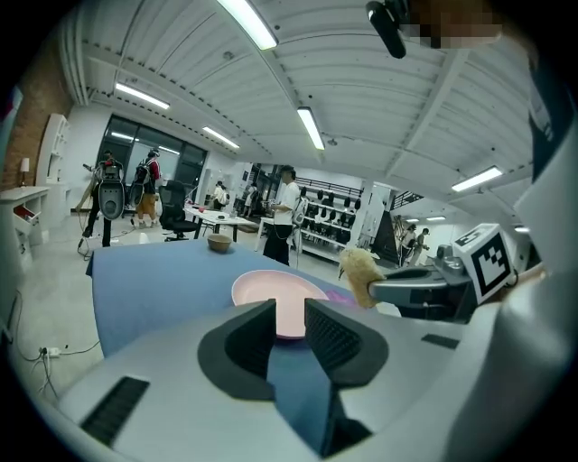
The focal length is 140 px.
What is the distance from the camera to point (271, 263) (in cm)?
58.1

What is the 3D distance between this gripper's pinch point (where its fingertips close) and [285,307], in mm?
255

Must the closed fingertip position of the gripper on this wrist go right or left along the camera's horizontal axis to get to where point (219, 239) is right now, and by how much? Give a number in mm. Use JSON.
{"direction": "left", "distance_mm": 319}

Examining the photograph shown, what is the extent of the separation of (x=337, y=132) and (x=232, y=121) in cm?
244.0

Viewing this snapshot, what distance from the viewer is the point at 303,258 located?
10.910ft

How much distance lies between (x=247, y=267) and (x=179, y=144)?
511.8 centimetres

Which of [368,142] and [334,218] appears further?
[334,218]

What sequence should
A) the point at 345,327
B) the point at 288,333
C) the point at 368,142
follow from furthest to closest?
the point at 368,142, the point at 288,333, the point at 345,327

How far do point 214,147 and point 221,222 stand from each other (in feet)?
13.570

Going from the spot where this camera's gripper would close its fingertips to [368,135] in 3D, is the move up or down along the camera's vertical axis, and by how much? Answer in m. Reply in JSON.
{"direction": "up", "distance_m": 1.838}

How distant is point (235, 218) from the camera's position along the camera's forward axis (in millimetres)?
1704

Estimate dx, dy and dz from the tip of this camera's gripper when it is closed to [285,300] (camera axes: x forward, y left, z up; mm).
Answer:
(239, 16, -135)

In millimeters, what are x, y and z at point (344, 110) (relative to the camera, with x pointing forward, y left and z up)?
(1629, -876, 1901)

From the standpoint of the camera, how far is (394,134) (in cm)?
167.8

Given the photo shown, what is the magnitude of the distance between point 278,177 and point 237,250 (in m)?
4.772

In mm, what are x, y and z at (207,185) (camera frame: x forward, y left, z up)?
(4025, 2713, 1535)

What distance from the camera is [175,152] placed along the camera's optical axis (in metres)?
3.156

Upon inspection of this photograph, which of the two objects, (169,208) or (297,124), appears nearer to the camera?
(169,208)

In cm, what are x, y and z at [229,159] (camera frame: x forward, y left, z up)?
(434.7, 211.6, 260.1)

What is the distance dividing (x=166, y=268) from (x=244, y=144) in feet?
14.813

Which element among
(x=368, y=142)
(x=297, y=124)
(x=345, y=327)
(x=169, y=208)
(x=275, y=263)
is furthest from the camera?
(x=297, y=124)

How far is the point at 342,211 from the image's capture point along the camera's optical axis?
124.60 inches

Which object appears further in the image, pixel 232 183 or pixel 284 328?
pixel 232 183

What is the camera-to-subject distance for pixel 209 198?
13.565ft

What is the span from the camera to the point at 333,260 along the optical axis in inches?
141.37

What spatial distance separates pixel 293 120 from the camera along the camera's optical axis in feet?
7.382

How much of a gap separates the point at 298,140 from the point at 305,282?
354.8 cm
